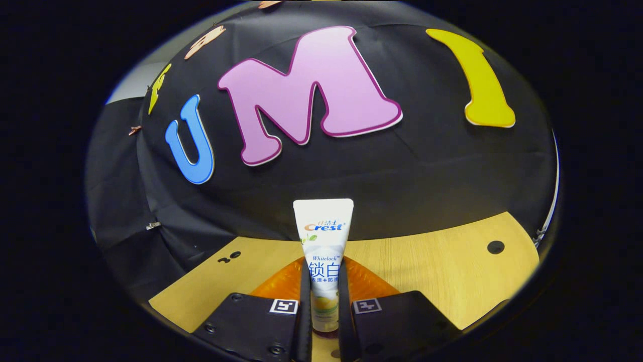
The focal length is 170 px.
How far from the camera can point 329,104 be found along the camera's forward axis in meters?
0.270

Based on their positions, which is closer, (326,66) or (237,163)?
(326,66)

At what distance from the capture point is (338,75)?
0.782 ft

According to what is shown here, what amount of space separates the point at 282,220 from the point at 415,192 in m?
0.386

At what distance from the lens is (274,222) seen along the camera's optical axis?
1.631 ft

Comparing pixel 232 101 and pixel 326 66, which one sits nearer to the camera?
pixel 326 66

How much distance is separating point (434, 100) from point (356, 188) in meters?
0.273

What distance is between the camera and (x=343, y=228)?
0.108 m

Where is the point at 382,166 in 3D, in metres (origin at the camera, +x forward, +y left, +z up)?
(0.308, -0.120, 0.043)

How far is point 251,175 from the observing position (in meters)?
0.401

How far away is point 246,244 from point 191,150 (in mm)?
502

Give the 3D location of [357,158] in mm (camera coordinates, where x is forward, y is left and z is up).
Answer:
(313, -70, 60)

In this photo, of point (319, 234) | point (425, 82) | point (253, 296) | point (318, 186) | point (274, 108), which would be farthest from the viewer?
point (318, 186)

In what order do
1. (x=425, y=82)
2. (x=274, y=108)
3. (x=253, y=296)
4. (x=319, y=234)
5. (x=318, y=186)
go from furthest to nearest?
1. (x=318, y=186)
2. (x=274, y=108)
3. (x=425, y=82)
4. (x=319, y=234)
5. (x=253, y=296)

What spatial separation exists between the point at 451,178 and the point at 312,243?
34.2cm

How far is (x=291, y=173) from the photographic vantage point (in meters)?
0.369

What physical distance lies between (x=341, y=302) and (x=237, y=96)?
44.3cm

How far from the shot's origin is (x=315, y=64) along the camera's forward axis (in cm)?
23.5

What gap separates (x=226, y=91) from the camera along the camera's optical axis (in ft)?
0.955

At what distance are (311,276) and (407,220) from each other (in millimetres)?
341

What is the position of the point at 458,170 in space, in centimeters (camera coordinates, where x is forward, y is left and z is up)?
(26.1, -29.9, 3.6)

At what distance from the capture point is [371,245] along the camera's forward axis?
0.423 m

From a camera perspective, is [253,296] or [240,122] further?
[240,122]
